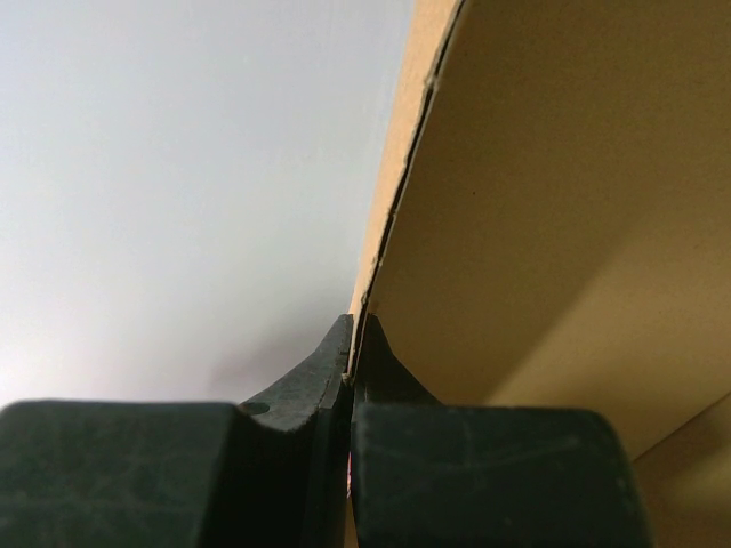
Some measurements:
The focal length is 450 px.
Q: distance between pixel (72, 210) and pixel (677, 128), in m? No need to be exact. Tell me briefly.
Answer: The actual distance between pixel (72, 210) and pixel (677, 128) is close to 0.59 m.
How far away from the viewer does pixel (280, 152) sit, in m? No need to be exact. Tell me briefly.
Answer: The range from the camera to pixel (280, 152) is 0.55 m.
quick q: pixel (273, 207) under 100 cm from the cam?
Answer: yes
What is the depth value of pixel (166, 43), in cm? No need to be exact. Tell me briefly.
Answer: The camera sees pixel (166, 43) at a depth of 43 cm.
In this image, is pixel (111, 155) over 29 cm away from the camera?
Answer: yes
